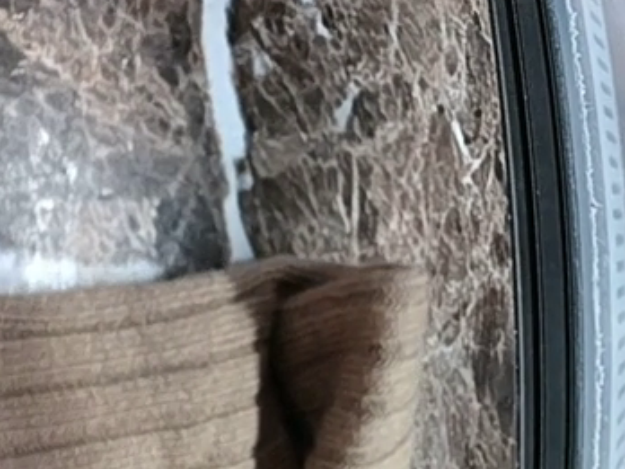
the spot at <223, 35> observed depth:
0.088 meters
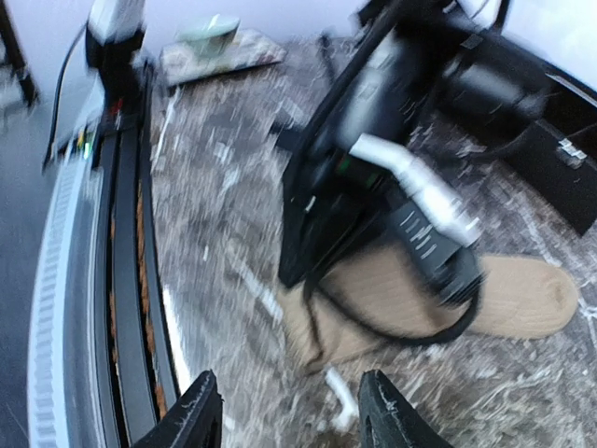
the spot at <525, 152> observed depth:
0.289 meters
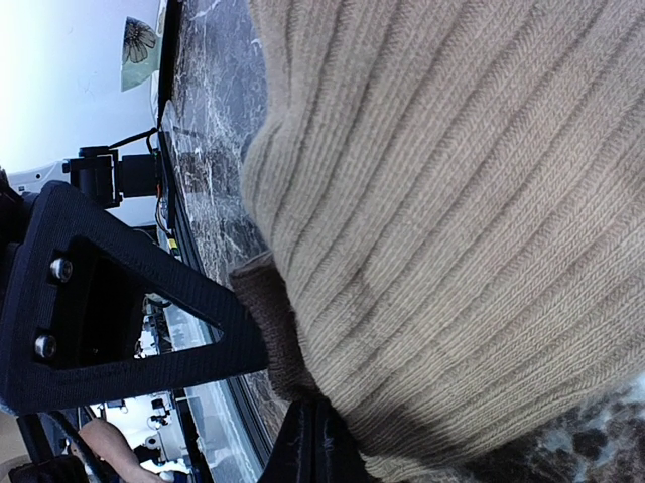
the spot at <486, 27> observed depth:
0.038 meters
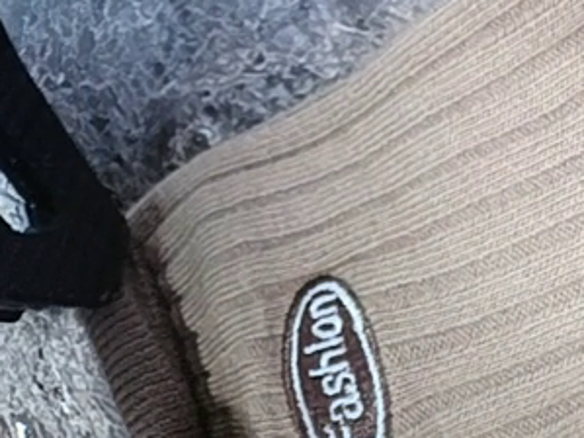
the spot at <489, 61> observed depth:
0.082 meters
